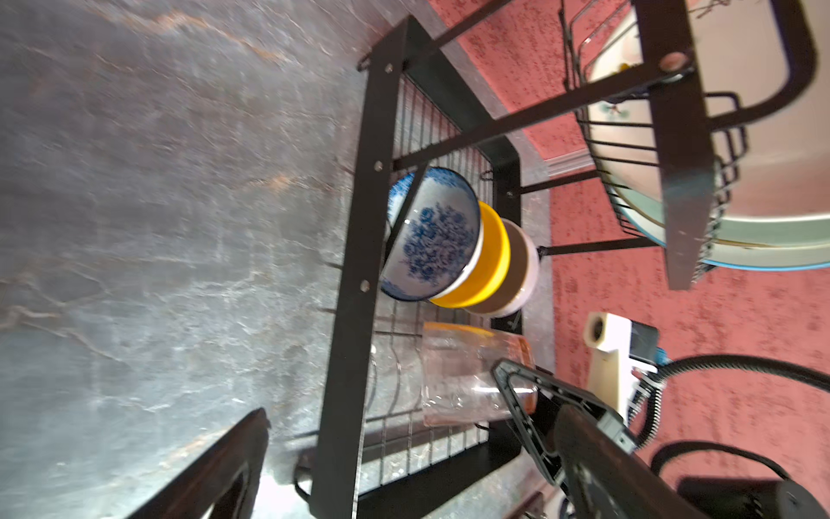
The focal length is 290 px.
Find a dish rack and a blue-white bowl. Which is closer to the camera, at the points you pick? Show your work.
Dish rack: pixel (465, 136), depth: about 19.6 cm
Blue-white bowl: pixel (433, 256), depth: about 29.8 cm
Comparison: 19.6 < 29.8
Answer: dish rack
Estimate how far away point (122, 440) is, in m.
0.160
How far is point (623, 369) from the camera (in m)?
0.244
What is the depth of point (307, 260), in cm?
25.2
